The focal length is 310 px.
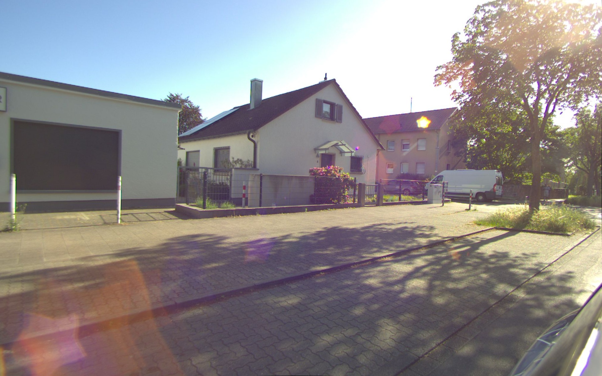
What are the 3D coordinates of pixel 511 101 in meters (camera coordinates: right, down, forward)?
(8.52, -3.19, 12.36)

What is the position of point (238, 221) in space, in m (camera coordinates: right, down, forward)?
(-1.63, 0.98, 8.63)

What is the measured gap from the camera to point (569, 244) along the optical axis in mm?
7724

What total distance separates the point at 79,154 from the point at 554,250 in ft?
41.7

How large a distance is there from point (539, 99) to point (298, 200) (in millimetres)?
10871

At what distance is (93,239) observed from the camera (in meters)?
5.86

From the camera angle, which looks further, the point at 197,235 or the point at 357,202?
the point at 357,202

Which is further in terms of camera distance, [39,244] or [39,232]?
[39,232]

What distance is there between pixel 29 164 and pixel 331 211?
363 inches

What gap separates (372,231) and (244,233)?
131 inches

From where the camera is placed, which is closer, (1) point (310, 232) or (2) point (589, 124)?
(1) point (310, 232)

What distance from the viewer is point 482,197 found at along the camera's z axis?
2410cm

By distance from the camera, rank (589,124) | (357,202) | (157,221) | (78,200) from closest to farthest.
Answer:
1. (157,221)
2. (78,200)
3. (357,202)
4. (589,124)

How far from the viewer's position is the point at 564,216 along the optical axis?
1011 centimetres

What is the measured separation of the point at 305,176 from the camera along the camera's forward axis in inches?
497

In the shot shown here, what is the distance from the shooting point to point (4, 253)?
4734 millimetres

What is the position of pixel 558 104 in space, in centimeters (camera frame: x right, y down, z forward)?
(954, -279, 1135)

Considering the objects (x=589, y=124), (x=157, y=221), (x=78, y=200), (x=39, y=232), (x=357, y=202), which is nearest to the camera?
(x=39, y=232)

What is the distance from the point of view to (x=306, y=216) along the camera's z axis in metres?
9.89

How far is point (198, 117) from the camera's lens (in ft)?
162

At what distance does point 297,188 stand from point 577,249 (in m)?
8.39

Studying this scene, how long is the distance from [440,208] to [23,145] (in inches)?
596

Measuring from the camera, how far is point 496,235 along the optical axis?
27.7ft
